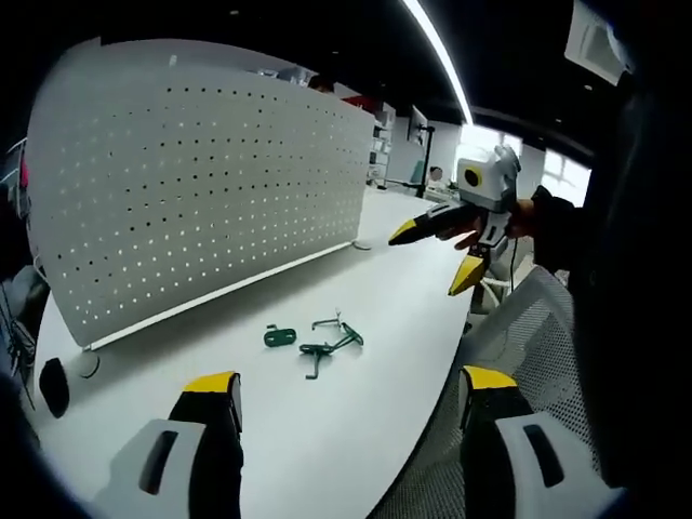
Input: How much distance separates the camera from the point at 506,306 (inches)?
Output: 11
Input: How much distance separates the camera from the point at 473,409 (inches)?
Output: 3
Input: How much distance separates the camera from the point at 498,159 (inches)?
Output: 8
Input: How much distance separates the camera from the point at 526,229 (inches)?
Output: 10
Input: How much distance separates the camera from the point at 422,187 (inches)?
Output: 82
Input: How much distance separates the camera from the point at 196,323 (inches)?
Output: 11
